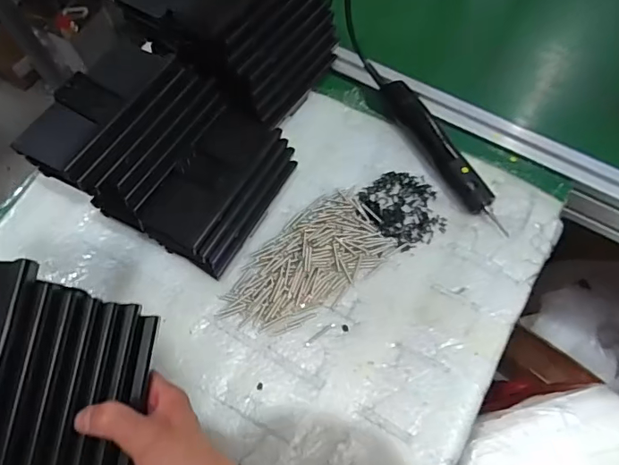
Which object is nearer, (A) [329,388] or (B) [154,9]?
(A) [329,388]

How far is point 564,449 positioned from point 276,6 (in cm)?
72.6

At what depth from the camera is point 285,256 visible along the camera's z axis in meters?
0.564

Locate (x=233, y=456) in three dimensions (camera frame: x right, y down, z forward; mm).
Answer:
(-75, 219, 485)

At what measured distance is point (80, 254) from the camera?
586 mm

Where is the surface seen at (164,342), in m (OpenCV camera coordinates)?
(-0.155, 0.118, 0.530)

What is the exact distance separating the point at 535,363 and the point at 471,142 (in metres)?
0.671

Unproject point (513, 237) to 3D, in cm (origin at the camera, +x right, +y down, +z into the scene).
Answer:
(23.3, 0.6, 56.7)

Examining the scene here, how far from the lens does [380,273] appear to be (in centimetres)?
56.1

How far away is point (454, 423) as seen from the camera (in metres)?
0.493

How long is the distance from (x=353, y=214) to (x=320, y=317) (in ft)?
0.414

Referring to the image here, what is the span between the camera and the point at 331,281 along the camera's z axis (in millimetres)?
553

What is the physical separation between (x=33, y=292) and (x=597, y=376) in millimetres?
1044

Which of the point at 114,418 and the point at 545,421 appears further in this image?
the point at 545,421

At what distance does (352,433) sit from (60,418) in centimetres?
28.5

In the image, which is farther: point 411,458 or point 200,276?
point 200,276

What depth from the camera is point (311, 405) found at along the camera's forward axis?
500mm

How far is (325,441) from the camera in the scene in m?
0.488

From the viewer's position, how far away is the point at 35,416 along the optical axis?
287 mm

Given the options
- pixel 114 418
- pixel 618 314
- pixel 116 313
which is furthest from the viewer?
pixel 618 314

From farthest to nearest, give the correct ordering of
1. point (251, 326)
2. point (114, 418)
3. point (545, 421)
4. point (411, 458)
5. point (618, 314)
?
1. point (618, 314)
2. point (545, 421)
3. point (251, 326)
4. point (411, 458)
5. point (114, 418)

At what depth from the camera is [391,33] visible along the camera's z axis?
811 mm

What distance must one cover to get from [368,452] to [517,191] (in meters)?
0.345
